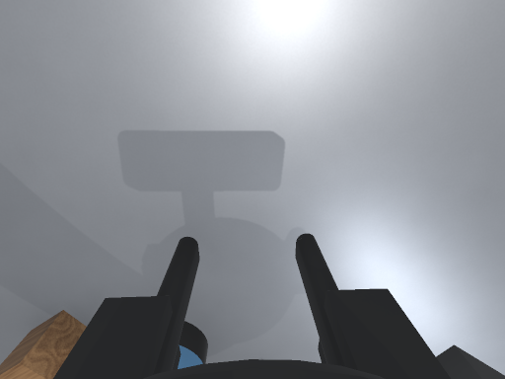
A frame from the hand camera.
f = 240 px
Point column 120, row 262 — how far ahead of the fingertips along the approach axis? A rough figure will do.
0.01 m
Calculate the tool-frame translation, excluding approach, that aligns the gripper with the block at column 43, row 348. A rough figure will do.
0.11 m left; 0.05 m down
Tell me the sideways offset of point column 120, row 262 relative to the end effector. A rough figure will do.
0.07 m left
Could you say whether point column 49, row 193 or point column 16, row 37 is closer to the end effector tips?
Point column 49, row 193
